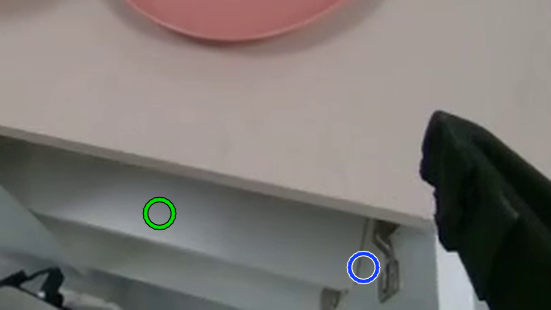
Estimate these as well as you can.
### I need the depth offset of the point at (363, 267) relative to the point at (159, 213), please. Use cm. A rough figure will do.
Roughly -10 cm

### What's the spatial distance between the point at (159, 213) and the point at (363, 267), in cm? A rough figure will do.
Roughly 23 cm

